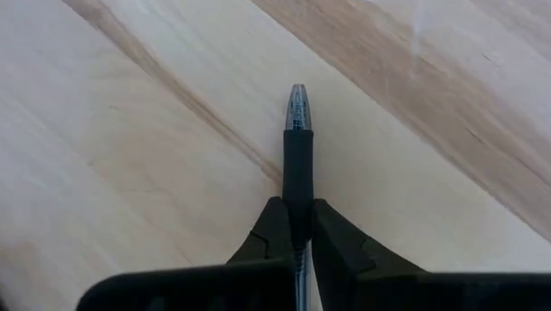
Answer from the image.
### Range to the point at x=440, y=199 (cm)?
10.6 centimetres

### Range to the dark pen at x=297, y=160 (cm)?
10.2 centimetres

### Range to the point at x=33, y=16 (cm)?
12.5 centimetres

